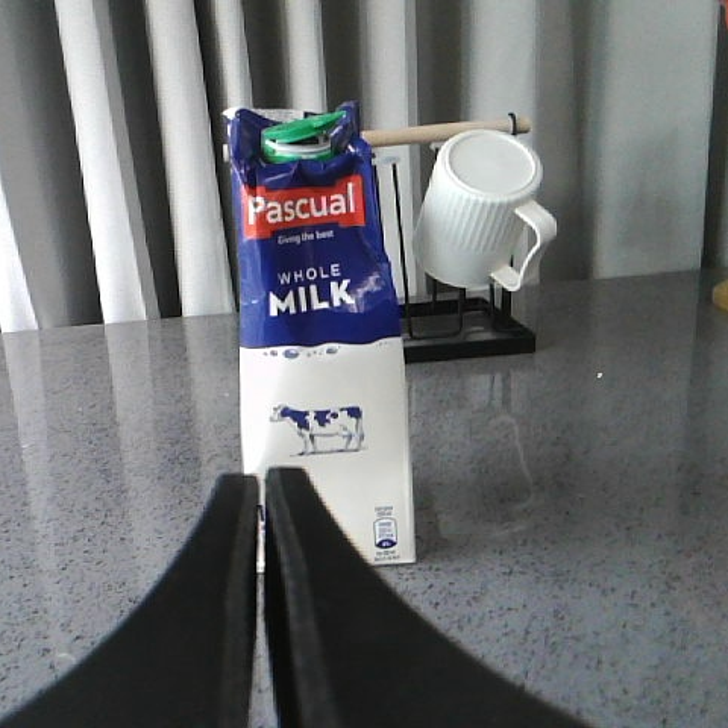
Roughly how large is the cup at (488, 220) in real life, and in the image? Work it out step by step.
Physical size ≈ 11.7 cm
Endpoints: (469, 287), (513, 137)
Size in pixels = √((513 − 469)² + (287 − 137)²) = 156 px
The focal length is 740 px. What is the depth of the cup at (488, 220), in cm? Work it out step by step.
Distance = focal length × physical size / size in pixels = 740 × 11.7 / 156 = 55.5 cm
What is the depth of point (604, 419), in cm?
46.3
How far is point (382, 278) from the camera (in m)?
0.30
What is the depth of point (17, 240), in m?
0.74
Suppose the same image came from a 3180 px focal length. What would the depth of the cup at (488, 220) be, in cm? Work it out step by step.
Distance = focal length × physical size / size in pixels = 3180 × 11.7 / 156 = 238.5 cm
